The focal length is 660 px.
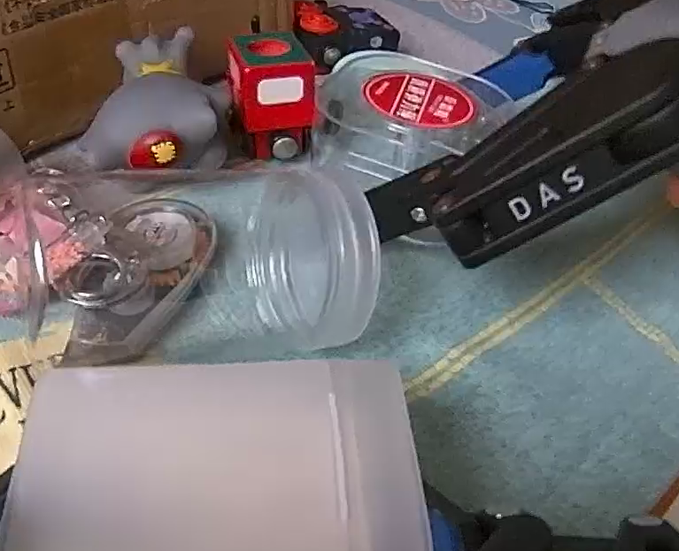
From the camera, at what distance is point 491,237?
7.08 inches

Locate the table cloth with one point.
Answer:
(527, 362)

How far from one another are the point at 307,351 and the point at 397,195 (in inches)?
2.17

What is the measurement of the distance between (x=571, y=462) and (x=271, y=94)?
0.556 ft

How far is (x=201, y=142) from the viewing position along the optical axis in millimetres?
237

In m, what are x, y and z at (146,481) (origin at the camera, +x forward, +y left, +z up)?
(0.115, 0.035, -0.039)

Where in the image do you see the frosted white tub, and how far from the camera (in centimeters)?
(210, 504), 11.3 centimeters

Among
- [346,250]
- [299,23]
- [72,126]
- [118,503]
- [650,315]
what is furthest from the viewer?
[299,23]

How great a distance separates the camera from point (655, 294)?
24.2cm

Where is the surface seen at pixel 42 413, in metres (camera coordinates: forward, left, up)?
(0.123, 0.060, -0.028)

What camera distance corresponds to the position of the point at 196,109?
0.748 feet

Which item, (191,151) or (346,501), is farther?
(191,151)

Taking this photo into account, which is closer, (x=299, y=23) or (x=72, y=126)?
(x=72, y=126)

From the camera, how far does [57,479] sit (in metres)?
0.11

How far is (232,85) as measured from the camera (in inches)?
10.14

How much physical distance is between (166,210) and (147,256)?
1.12 inches

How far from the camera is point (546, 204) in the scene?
0.17 m

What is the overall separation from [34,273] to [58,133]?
0.352ft

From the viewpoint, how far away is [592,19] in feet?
0.80
